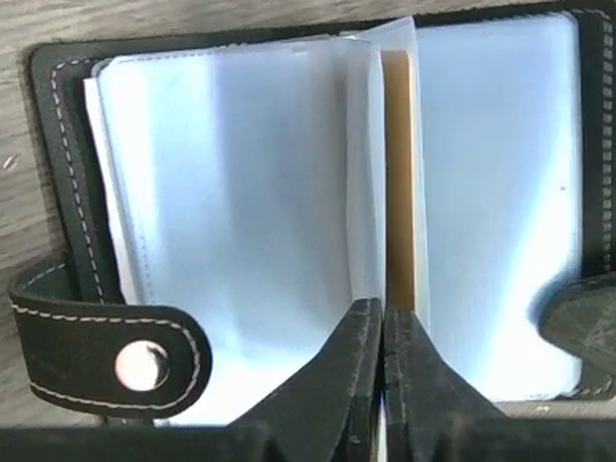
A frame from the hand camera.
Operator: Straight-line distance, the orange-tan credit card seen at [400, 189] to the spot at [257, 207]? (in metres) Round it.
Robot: 0.03 metres
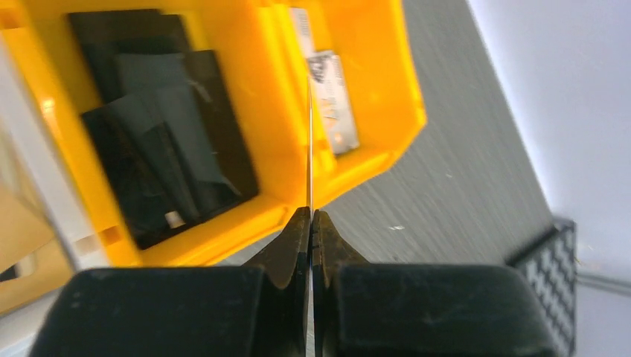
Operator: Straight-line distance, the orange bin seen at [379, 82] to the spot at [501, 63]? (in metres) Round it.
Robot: 0.35 metres
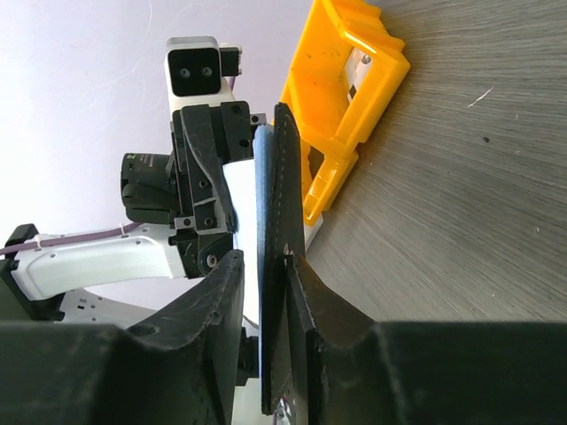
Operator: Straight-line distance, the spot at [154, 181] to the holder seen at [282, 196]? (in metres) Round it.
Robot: 0.27 metres
